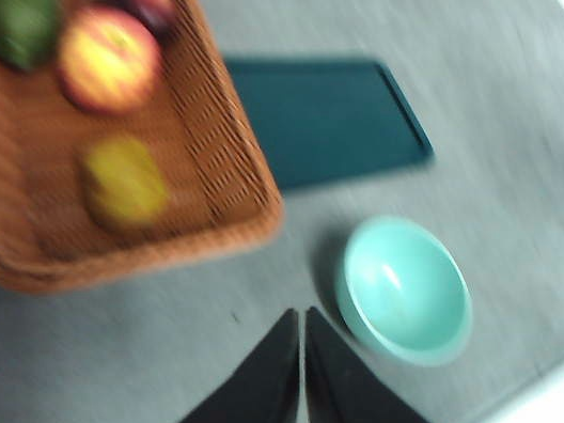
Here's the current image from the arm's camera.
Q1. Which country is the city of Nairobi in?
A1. Kenya

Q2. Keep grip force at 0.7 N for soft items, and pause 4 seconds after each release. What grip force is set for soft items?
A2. 0.7 N

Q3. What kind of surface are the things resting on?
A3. A plain grey surface

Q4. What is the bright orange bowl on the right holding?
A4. The bowl is mint green, and it's empty.

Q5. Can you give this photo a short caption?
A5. Fruit basket beside a bowl and dark tray

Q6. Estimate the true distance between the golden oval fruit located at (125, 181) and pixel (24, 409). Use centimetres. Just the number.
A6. 15.1

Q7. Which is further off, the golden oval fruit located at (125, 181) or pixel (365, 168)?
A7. pixel (365, 168)

